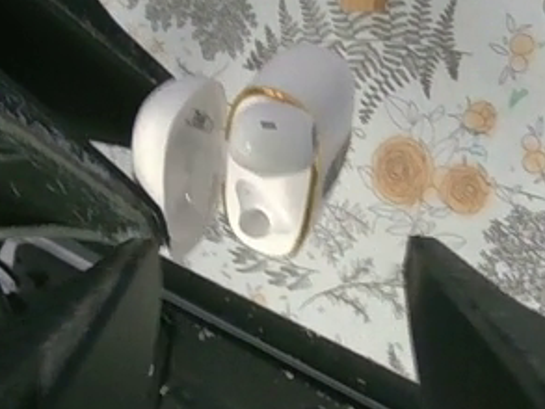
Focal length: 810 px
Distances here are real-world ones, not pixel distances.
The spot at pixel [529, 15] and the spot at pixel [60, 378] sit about 369 mm from each other.
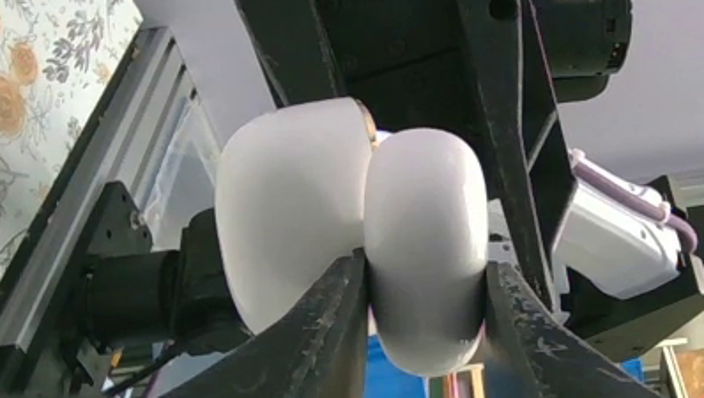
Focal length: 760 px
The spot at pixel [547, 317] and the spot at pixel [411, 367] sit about 41 mm from each other.
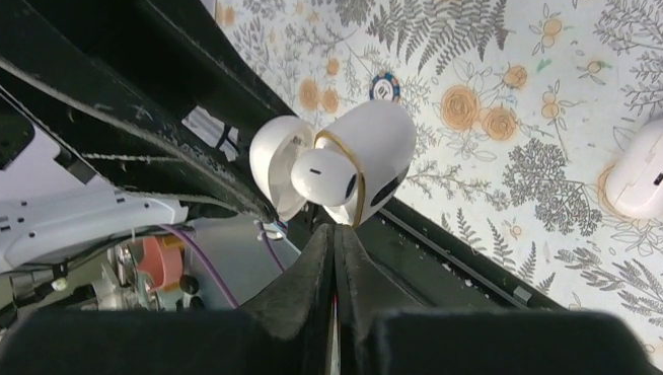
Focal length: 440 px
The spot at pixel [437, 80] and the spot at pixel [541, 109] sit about 101 mm from each other.
